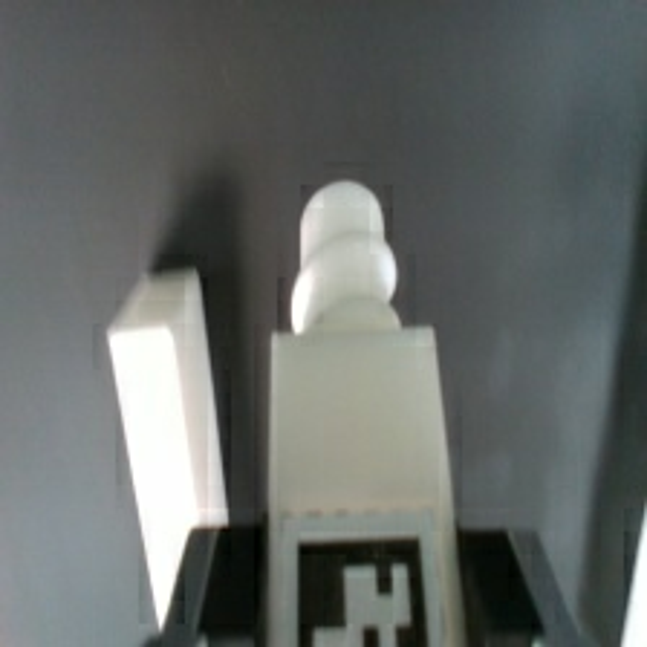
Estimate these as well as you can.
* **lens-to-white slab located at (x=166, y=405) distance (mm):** 153
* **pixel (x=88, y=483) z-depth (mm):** 195
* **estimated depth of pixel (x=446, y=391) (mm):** 180
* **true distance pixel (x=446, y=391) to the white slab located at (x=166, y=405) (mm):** 104
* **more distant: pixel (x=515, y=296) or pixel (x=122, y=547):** pixel (x=122, y=547)
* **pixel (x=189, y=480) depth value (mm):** 160
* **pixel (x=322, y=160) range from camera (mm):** 162
